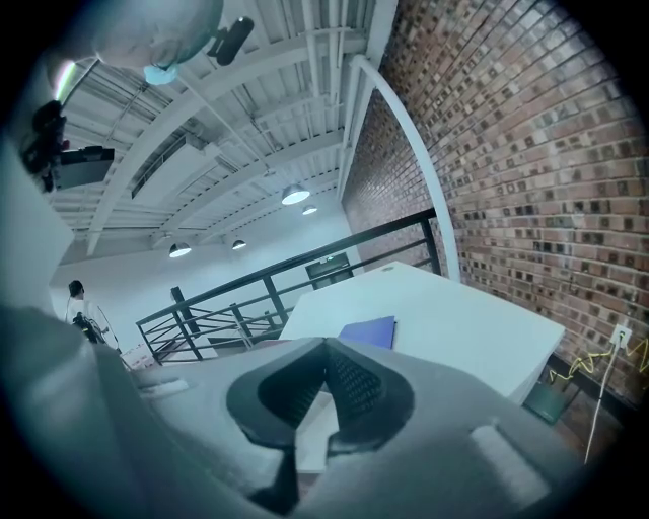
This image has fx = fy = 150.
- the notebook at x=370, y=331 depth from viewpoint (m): 0.346
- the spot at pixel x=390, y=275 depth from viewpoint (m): 0.690
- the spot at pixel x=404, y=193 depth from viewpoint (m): 1.570
